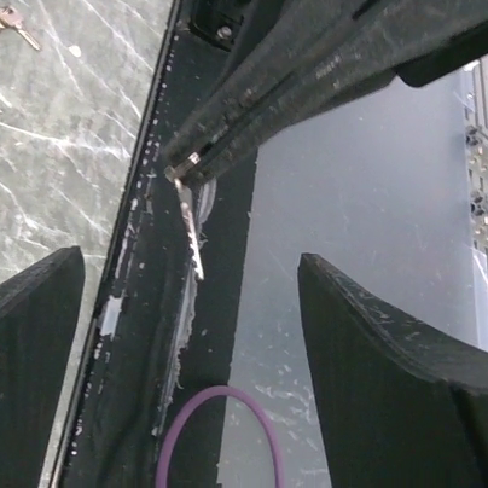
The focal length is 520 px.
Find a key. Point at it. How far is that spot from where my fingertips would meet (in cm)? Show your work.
Where the fingertips would meet: pixel (189, 262), depth ≈ 14.9 cm
Key: pixel (11, 19), depth ≈ 40.9 cm
Forward = object depth − fingertip depth = 40.9 − 14.9 = 26.0 cm
Right of the fingertips ≈ -15.2 cm
Down from the fingertips ≈ -16.0 cm
Distance = √(forward² + right² + down²) = √(26.0² + (-15.2)² + (-16.0)²) = 34.1 cm
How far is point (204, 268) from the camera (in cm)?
44.2
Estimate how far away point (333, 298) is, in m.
0.10
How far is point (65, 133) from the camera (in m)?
0.41
